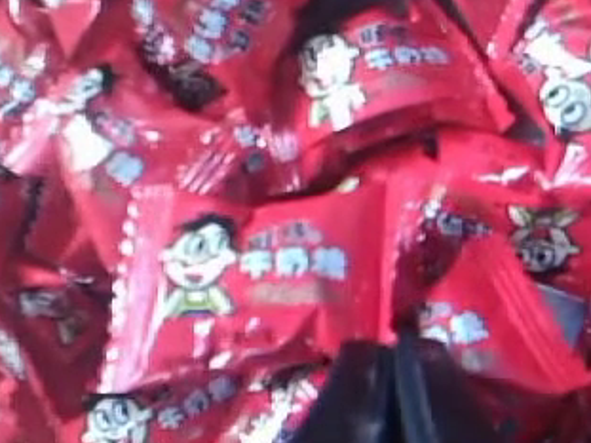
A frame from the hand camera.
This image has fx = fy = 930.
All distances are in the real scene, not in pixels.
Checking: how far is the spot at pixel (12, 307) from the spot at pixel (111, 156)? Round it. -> 0.03 m
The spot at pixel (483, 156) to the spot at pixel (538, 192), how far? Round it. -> 0.01 m
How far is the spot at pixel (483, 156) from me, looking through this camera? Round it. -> 0.14 m
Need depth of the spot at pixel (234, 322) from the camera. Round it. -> 0.14 m
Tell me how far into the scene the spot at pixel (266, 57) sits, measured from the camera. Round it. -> 0.14 m
